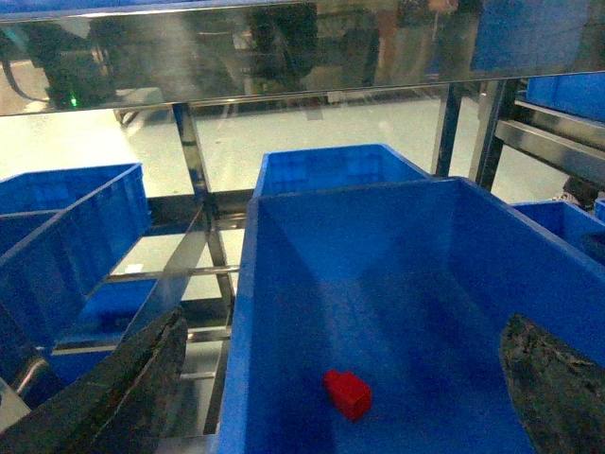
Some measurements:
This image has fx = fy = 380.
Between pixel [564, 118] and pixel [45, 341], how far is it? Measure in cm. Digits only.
101.1
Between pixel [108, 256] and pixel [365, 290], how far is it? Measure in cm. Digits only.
53.4
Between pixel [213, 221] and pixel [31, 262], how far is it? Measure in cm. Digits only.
55.0
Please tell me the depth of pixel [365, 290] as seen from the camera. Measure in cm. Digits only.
63.5
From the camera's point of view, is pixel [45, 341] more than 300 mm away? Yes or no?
yes
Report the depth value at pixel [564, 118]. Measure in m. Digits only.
0.761
